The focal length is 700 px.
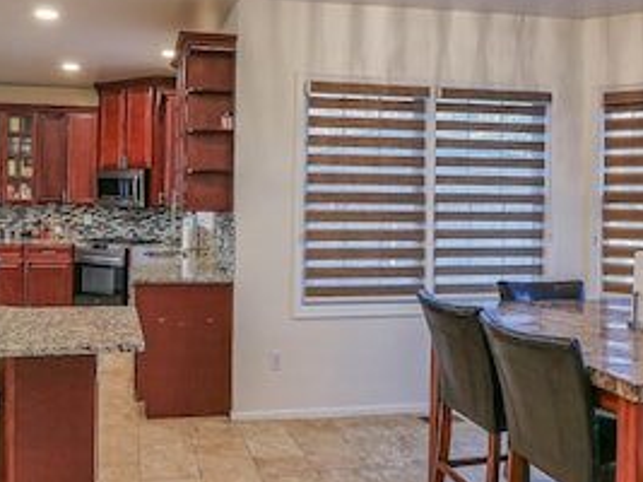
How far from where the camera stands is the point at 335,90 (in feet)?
13.7

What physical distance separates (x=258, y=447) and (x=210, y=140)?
1786mm

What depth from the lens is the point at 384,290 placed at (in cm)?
438

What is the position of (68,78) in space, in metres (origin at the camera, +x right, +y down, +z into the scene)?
(-2.51, -1.61, 6.64)

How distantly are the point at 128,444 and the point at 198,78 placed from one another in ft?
6.91

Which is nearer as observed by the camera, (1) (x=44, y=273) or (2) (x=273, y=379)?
(2) (x=273, y=379)

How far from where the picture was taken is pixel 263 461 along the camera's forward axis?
3.54 metres

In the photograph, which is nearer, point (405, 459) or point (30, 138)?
point (405, 459)

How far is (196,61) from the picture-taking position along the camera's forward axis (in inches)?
161

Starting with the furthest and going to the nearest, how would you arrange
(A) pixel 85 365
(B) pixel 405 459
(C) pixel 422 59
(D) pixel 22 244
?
(D) pixel 22 244, (C) pixel 422 59, (B) pixel 405 459, (A) pixel 85 365

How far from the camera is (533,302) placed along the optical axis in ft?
11.6

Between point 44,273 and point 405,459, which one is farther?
point 44,273

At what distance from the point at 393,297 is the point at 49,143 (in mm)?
4208

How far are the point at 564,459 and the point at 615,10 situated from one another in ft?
10.3

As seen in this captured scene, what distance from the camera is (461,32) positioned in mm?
4393

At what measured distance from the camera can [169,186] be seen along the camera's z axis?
244 inches

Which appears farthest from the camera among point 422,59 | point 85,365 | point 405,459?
point 422,59

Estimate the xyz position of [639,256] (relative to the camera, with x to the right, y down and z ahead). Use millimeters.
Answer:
(1202, 54, 2863)

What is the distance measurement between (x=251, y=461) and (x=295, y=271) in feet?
3.75

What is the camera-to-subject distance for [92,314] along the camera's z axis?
2.44m

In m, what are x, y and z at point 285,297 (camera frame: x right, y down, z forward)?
(-0.23, 0.33, 4.18)

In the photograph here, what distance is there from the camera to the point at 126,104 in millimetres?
6585

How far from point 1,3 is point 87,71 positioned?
7.37ft
